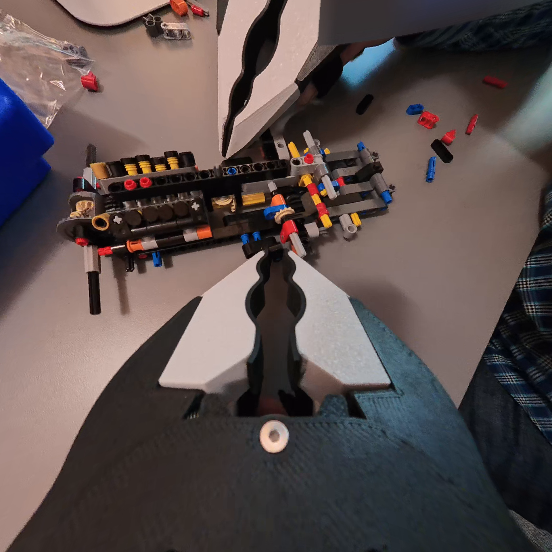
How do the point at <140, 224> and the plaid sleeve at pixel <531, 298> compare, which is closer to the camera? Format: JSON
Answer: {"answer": "point at <140, 224>"}
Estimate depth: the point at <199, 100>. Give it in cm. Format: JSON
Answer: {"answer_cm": 19.1}
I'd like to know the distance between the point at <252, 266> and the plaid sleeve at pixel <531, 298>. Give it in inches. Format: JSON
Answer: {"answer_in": 8.9}
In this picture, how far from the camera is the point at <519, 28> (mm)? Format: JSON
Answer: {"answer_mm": 209}
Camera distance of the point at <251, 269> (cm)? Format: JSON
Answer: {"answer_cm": 11.2}
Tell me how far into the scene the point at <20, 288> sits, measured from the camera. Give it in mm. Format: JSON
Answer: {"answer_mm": 137}
